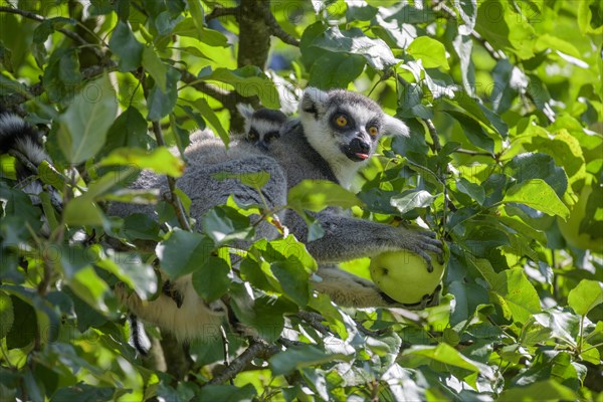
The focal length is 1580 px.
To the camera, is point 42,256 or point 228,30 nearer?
point 42,256

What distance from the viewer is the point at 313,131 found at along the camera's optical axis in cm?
1145

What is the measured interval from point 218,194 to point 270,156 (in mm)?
1819

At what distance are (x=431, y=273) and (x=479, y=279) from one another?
324 mm

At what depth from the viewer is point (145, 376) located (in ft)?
24.5

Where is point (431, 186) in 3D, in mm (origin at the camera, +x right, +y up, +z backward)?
(685, 77, -8305)

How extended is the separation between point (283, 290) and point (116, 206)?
10.9 feet

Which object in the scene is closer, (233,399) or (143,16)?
(233,399)

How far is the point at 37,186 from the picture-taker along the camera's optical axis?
27.4 ft

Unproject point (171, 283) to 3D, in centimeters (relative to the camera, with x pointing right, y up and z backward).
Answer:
(-70, -44, -843)

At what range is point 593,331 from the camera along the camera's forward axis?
7180 millimetres

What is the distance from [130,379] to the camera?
256 inches

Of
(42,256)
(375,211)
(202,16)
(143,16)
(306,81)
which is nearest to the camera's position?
(42,256)

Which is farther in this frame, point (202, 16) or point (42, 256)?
point (202, 16)

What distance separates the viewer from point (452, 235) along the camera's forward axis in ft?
26.4

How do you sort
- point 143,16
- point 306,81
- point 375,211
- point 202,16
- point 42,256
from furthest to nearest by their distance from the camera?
point 306,81 → point 143,16 → point 375,211 → point 202,16 → point 42,256

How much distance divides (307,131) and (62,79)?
4496 mm

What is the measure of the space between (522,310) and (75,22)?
2563 millimetres

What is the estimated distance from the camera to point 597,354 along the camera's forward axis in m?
7.13

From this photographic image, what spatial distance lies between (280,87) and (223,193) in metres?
3.38

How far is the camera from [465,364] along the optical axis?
17.0 ft

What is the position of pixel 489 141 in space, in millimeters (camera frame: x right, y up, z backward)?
(1070, 339, -8953)

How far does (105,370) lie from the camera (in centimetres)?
631
